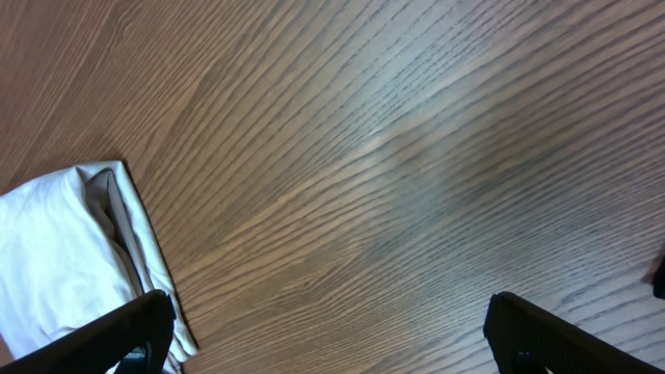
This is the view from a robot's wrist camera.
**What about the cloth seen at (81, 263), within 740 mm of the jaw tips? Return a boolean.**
True

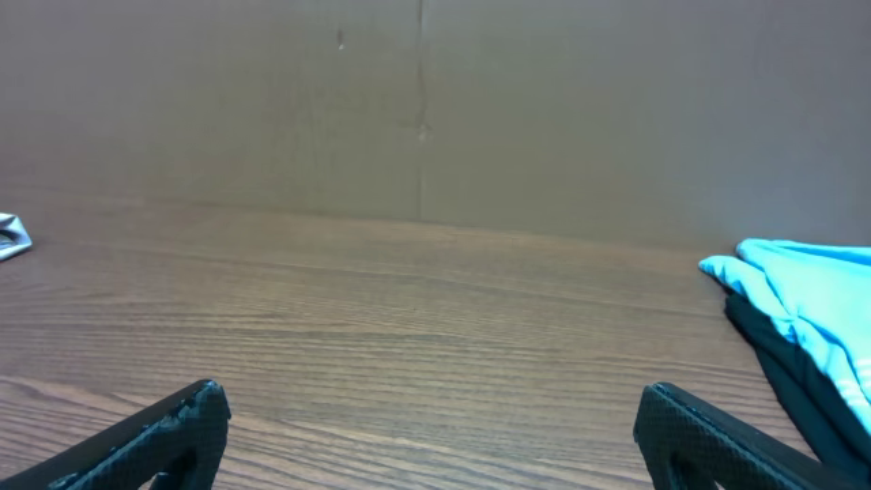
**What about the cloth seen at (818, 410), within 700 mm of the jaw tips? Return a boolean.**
True

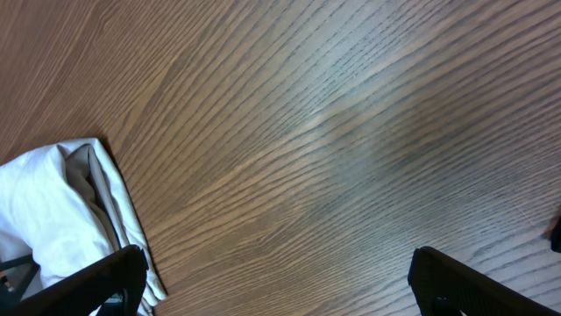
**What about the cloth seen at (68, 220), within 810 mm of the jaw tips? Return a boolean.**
True

